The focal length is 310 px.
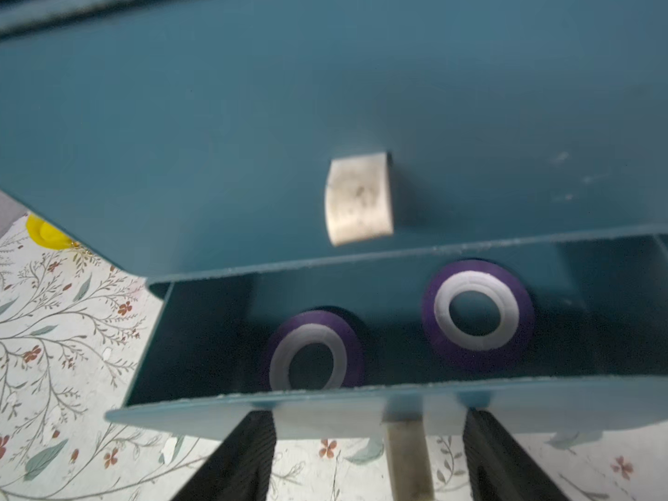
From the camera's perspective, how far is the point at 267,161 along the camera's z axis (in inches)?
2.98

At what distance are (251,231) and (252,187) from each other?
0.02 m

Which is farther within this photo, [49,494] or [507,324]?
[49,494]

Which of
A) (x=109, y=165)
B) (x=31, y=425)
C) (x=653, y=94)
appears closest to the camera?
(x=653, y=94)

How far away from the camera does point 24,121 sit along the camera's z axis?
0.237 feet

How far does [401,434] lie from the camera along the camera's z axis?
0.10 meters

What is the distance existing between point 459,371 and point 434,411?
0.164 ft

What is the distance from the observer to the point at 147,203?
0.09 m

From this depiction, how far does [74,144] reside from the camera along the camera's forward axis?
3.01 inches

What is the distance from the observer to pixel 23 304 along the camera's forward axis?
1.246 ft

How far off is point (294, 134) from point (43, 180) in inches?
2.61

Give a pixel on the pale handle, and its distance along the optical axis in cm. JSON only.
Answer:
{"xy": [407, 461], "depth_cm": 10.0}

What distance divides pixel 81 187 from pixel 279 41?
0.216ft

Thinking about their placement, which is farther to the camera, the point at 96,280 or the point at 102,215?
the point at 96,280

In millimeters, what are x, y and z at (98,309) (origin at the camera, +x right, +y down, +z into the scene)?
(-238, 57, 346)

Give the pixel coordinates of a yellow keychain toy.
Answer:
[47,233]

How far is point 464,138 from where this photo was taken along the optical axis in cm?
6.6

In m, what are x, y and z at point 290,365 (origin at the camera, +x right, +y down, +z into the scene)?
(-0.022, 0.056, 0.164)

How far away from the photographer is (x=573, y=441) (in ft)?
0.58
